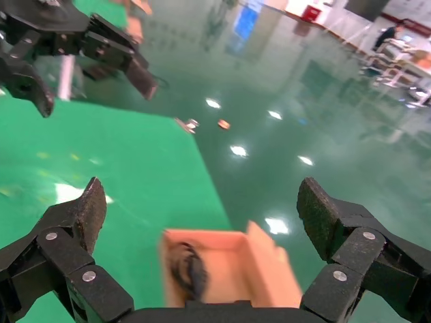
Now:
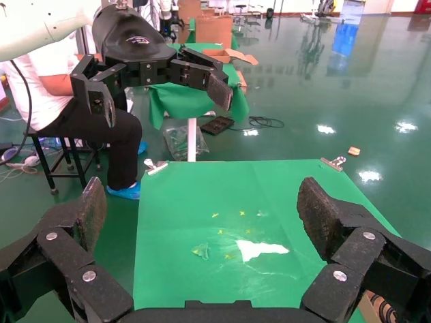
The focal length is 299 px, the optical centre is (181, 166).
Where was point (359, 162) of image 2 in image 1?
[227, 136]
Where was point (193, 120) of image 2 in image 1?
[69, 57]
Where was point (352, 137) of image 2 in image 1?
[230, 113]
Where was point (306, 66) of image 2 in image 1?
[208, 38]
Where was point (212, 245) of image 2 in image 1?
[26, 186]
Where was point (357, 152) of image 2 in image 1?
[226, 126]
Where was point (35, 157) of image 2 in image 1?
out of view
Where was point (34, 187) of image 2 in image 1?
out of view
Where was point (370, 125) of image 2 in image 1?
[245, 105]
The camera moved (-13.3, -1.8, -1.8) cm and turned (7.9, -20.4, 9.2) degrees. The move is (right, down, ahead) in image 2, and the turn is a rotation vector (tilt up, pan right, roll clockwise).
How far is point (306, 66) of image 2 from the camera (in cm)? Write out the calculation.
Match in image 1: (208, 38)
Lens distortion: small
Corrected for the turn = (208, 38) rotated by (-7.9, 20.4, -9.2) degrees = (300, 64)
Parallax in x = 300 - 306 = -6 px, too small to triangulate
Depth by eye ≈ 398.3 cm
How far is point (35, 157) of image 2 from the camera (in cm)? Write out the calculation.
Match in image 1: out of view, so can't triangulate
Depth by eye ≈ 205.6 cm
